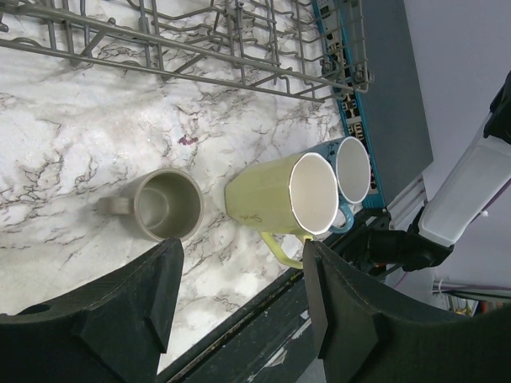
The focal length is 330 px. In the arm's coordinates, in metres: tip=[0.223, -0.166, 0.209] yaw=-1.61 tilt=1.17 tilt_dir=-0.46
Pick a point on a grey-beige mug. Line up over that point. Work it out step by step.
Grey-beige mug: at (159, 206)
Where the gripper would land: (96, 247)
Offset right in the picture ≈ 0.054 m
Offset up in the picture ≈ 0.040 m
Picture right, in the arm's axes = (cos(yaw), sin(yaw)) = (cos(-1.61), sin(-1.61)) = (-0.039, -0.999)
Picture up, in the arm's axes = (-sin(yaw), cos(yaw)) = (0.999, -0.039)
Move = offset right × picture right + offset up × picture up = 0.054 × (-0.039, -0.999) + 0.040 × (0.999, -0.039) = (0.038, -0.056) m
New position = tip + move = (0.223, -0.166) + (0.038, -0.056) = (0.261, -0.222) m
Distance to move = √(0.038² + (-0.056)²) = 0.068 m
Lined up already (within 0.02 m)? 0.068 ≥ 0.02, so no
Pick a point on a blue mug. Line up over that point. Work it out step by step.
Blue mug: at (347, 155)
Where the gripper would land: (96, 247)
Offset right in the picture ≈ 0.270 m
Offset up in the picture ≈ 0.118 m
Picture right, in the arm's axes = (cos(yaw), sin(yaw)) = (cos(-1.61), sin(-1.61)) = (-0.039, -0.999)
Picture up, in the arm's axes = (-sin(yaw), cos(yaw)) = (0.999, -0.039)
Move = offset right × picture right + offset up × picture up = 0.270 × (-0.039, -0.999) + 0.118 × (0.999, -0.039) = (0.107, -0.274) m
New position = tip + move = (0.223, -0.166) + (0.107, -0.274) = (0.330, -0.440) m
Distance to move = √(0.107² + (-0.274)²) = 0.294 m
Lined up already (within 0.02 m)? 0.294 ≥ 0.02, so no
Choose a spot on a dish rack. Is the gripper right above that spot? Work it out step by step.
Dish rack: at (274, 46)
Where the gripper would land: (96, 247)
Offset right in the picture ≈ 0.217 m
Offset up in the picture ≈ 0.282 m
Picture right, in the arm's axes = (cos(yaw), sin(yaw)) = (cos(-1.61), sin(-1.61)) = (-0.039, -0.999)
Picture up, in the arm's axes = (-sin(yaw), cos(yaw)) = (0.999, -0.039)
Move = offset right × picture right + offset up × picture up = 0.217 × (-0.039, -0.999) + 0.282 × (0.999, -0.039) = (0.273, -0.228) m
New position = tip + move = (0.223, -0.166) + (0.273, -0.228) = (0.496, -0.394) m
Distance to move = √(0.273² + (-0.228)²) = 0.356 m
Lined up (within 0.02 m)? 0.356 ≥ 0.02, so no
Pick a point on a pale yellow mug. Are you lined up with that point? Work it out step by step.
Pale yellow mug: at (286, 195)
Where the gripper would land: (96, 247)
Offset right in the picture ≈ 0.130 m
Offset up in the picture ≈ 0.047 m
Picture right, in the arm's axes = (cos(yaw), sin(yaw)) = (cos(-1.61), sin(-1.61)) = (-0.039, -0.999)
Picture up, in the arm's axes = (-sin(yaw), cos(yaw)) = (0.999, -0.039)
Move = offset right × picture right + offset up × picture up = 0.130 × (-0.039, -0.999) + 0.047 × (0.999, -0.039) = (0.042, -0.132) m
New position = tip + move = (0.223, -0.166) + (0.042, -0.132) = (0.265, -0.298) m
Distance to move = √(0.042² + (-0.132)²) = 0.139 m
Lined up (within 0.02 m)? 0.139 ≥ 0.02, so no
